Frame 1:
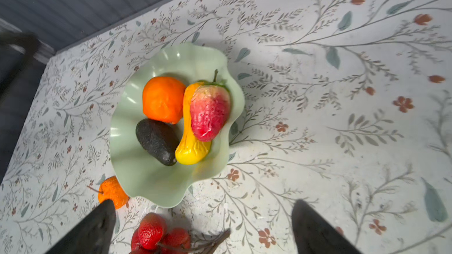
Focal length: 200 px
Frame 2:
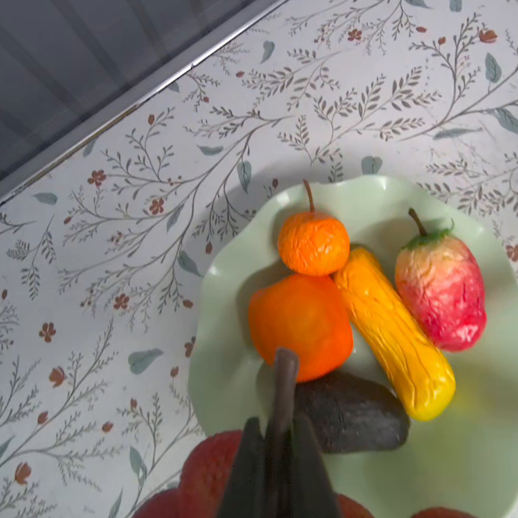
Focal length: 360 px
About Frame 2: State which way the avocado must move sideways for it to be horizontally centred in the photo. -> left
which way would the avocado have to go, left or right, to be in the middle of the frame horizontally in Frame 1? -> right
